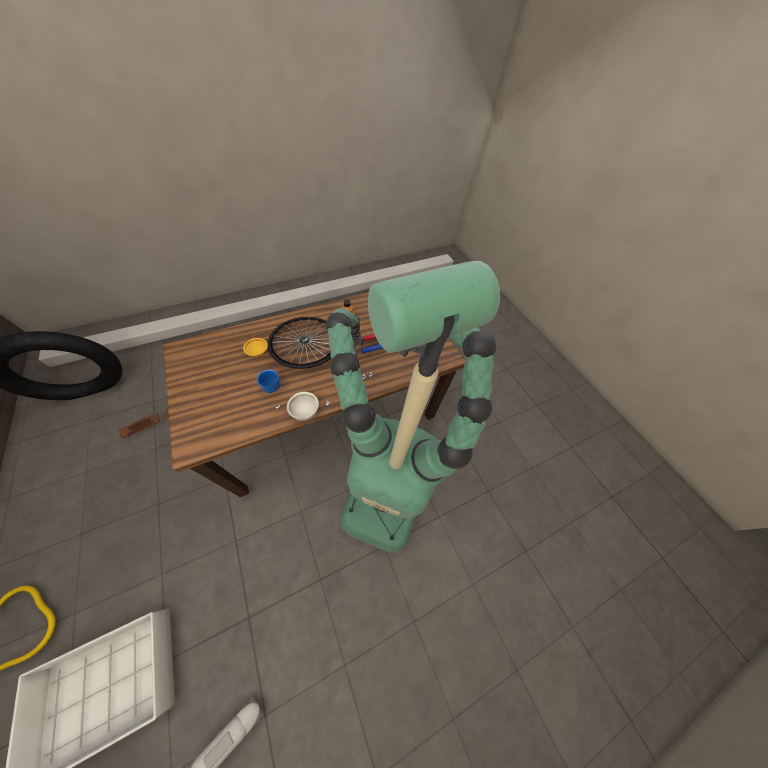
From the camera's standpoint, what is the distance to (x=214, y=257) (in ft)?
8.735

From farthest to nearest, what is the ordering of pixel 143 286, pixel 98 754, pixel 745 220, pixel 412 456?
pixel 143 286 > pixel 745 220 > pixel 98 754 > pixel 412 456

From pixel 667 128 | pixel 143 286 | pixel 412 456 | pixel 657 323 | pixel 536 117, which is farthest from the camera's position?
pixel 143 286

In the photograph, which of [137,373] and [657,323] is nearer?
[657,323]

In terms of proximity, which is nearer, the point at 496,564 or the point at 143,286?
the point at 496,564

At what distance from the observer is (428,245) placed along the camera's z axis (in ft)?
11.890

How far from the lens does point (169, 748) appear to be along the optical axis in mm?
1332

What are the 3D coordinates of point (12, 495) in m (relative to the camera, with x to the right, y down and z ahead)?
(-2.420, 0.726, 1.851)

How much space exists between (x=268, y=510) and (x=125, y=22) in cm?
289.9

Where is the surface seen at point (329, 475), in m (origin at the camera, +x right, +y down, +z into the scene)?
(-0.394, 0.661, 2.054)

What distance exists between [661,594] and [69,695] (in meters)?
3.326

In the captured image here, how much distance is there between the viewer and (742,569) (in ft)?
6.245

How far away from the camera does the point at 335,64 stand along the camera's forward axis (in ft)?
6.568

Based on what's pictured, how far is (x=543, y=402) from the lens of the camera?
2518 mm

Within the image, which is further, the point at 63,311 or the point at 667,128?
the point at 63,311

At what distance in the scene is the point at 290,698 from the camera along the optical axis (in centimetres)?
144.5

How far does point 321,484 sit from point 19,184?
2.761 meters

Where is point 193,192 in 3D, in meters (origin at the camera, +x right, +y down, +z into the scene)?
(-1.492, -1.499, 2.225)

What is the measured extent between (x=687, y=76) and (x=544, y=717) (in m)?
3.531

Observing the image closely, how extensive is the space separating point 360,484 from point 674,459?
8.679 ft

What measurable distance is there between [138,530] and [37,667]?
618 millimetres

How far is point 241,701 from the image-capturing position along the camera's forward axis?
1.428m

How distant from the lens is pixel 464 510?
1987 millimetres
